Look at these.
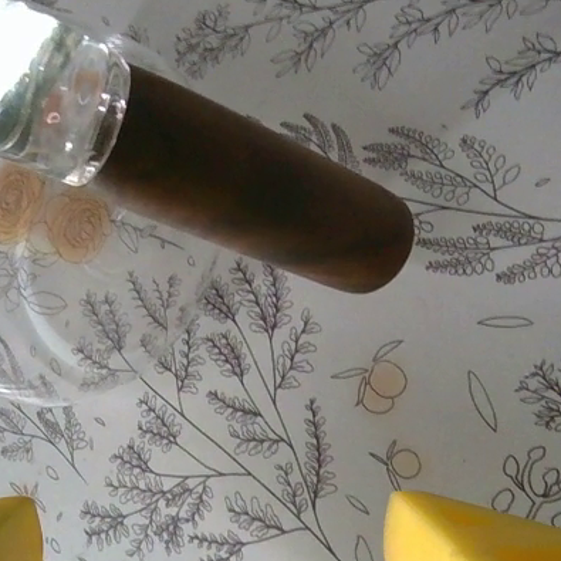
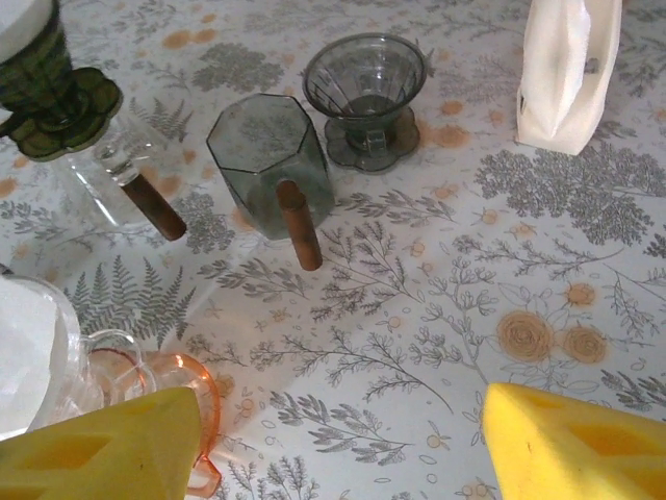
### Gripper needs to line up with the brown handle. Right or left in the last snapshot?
left

